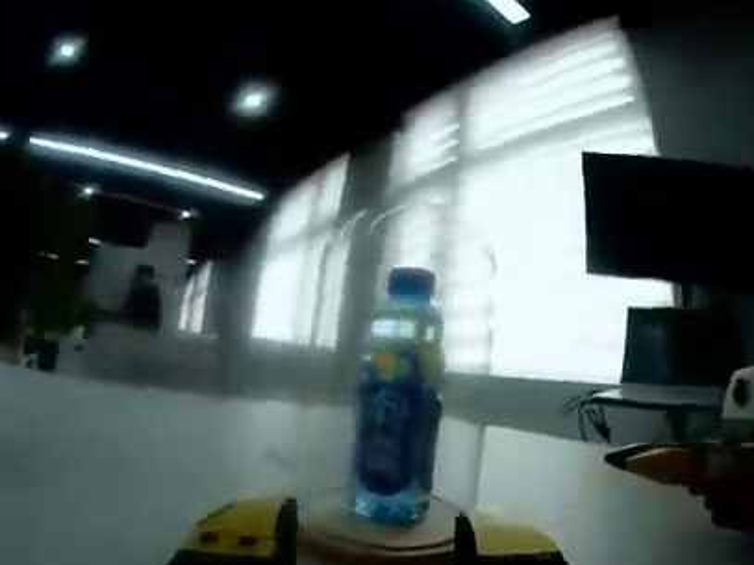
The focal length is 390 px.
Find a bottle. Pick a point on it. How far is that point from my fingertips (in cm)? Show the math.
Where the fingertips would meet: pixel (387, 489), depth ≈ 12.4 cm
Bottle: pixel (399, 399), depth ≈ 29.7 cm
Forward = object depth - fingertip depth = 29.7 - 12.4 = 17.3 cm
Right of the fingertips ≈ 0.6 cm
Down from the fingertips ≈ -0.4 cm
Distance = sqrt(forward^2 + right^2 + down^2) = sqrt(17.3^2 + 0.6^2 + (-0.4)^2) = 17.3 cm
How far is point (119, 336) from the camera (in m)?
0.899
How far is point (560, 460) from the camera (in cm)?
68.4
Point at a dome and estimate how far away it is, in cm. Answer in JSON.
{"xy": [423, 299], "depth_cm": 31.9}
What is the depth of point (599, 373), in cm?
133.0
